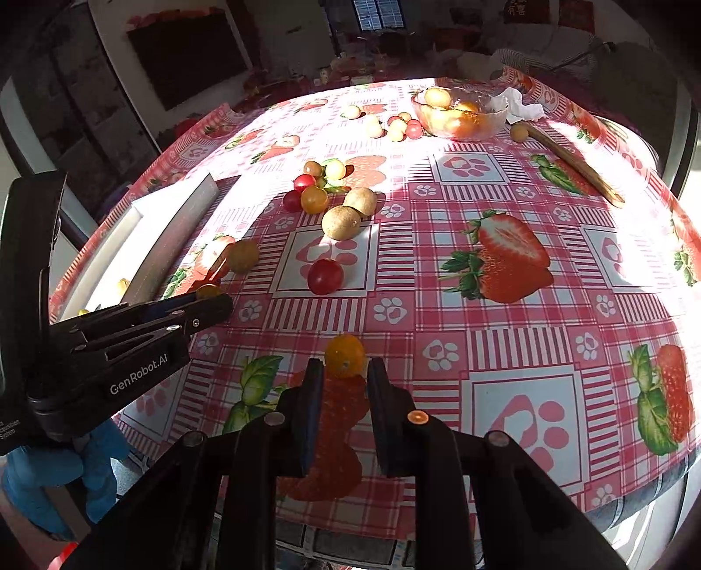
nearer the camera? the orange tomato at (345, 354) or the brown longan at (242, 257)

It looks like the orange tomato is nearer.

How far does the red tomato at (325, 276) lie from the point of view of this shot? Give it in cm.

The depth is 16 cm.

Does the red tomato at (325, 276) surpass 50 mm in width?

nope

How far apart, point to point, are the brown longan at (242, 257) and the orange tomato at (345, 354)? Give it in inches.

Roughly 5 in in a straight line.

